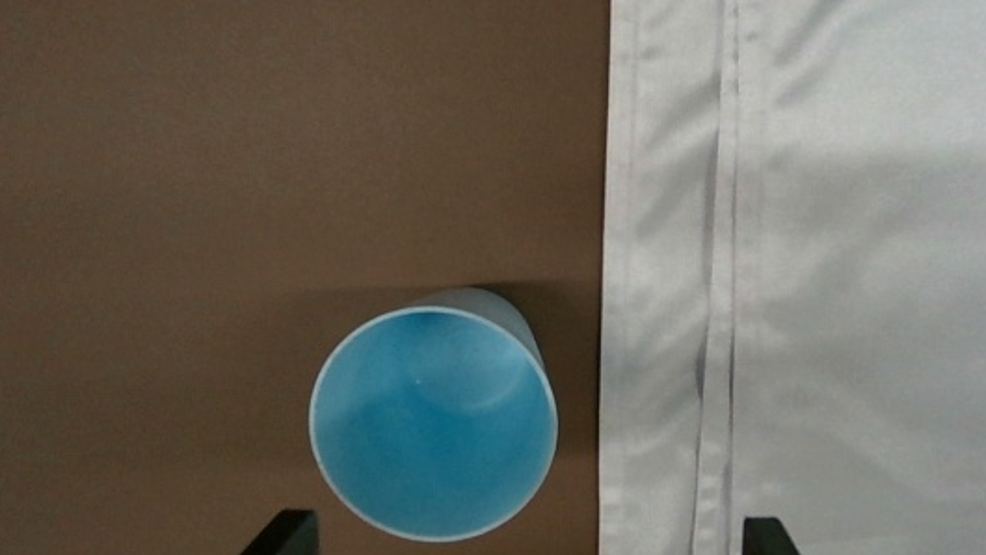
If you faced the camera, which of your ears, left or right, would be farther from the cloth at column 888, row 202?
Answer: right
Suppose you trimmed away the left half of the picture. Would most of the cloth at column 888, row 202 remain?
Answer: yes
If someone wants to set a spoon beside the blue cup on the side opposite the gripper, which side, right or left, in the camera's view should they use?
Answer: left
